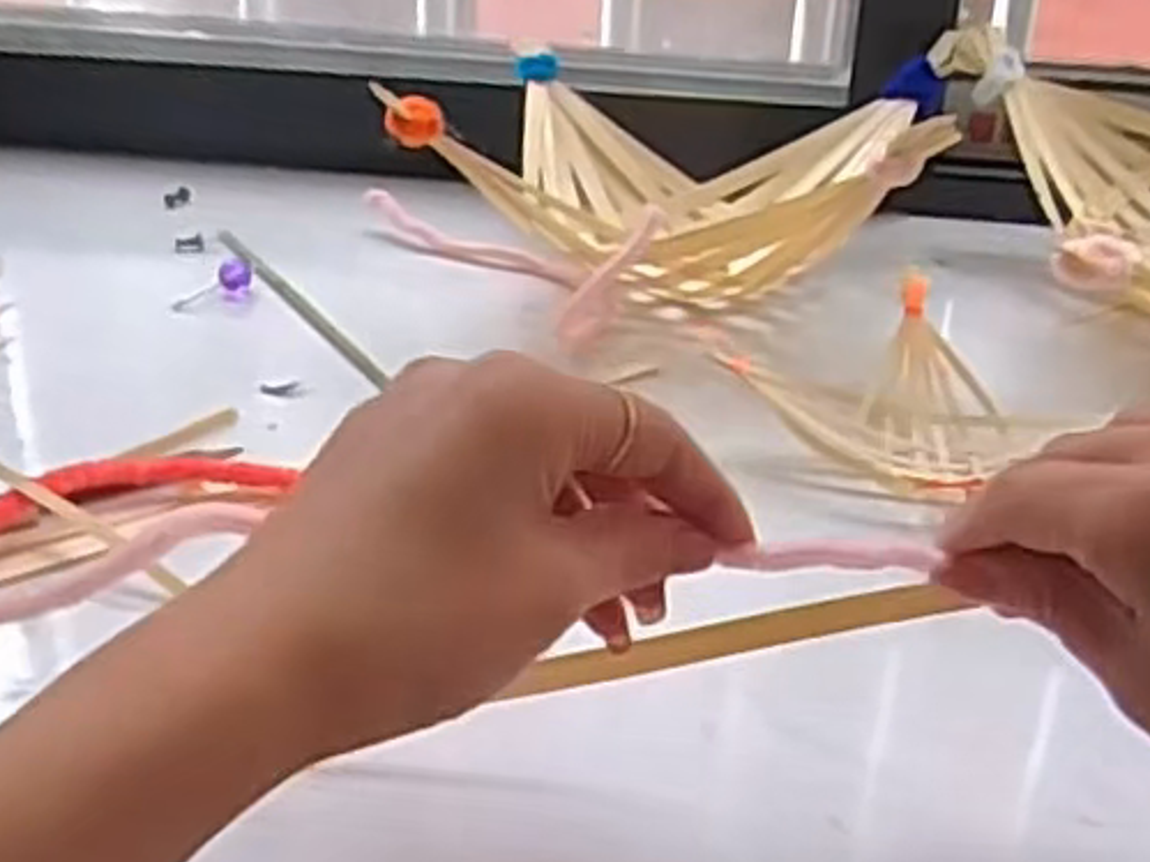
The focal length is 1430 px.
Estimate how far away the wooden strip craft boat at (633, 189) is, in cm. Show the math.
Edges: (373, 92), (927, 163)
Physical span ≈ 24.0 cm
Span in pixels = √((927 - 373)² + (163 - 92)²) = 559 px
Depth = focal length × physical span / span in pixels = 1430 × 24.0 / 559 = 61.4 cm
